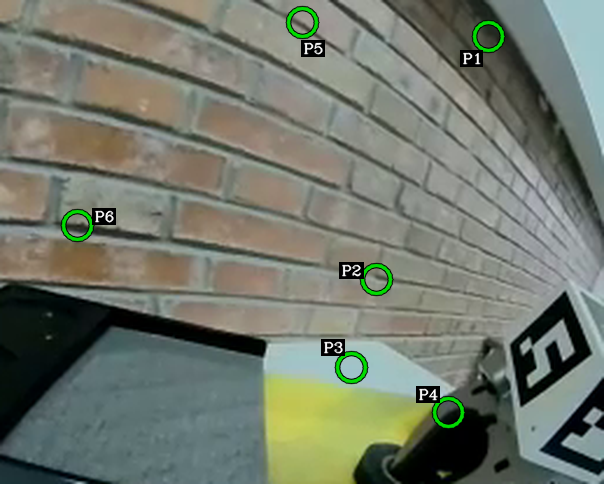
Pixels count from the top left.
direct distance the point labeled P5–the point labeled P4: 45.8 centimetres
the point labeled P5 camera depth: 42.5 centimetres
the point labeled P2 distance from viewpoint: 62.2 centimetres
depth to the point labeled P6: 33.3 centimetres
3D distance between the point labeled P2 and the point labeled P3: 18.4 centimetres
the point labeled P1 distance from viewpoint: 64.1 centimetres
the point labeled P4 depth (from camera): 23.2 centimetres
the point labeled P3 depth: 49.8 centimetres
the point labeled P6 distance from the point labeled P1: 77.5 centimetres
